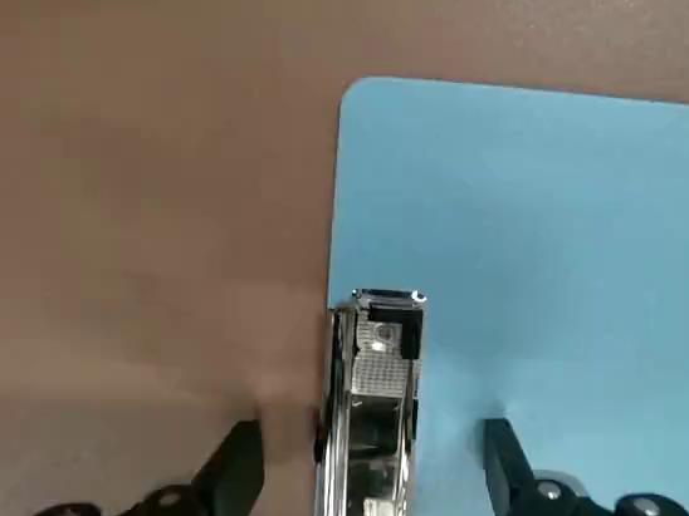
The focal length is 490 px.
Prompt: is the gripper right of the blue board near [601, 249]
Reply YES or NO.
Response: NO

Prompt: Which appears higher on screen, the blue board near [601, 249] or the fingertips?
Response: the blue board near [601, 249]

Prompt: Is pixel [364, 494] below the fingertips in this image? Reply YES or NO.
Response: YES

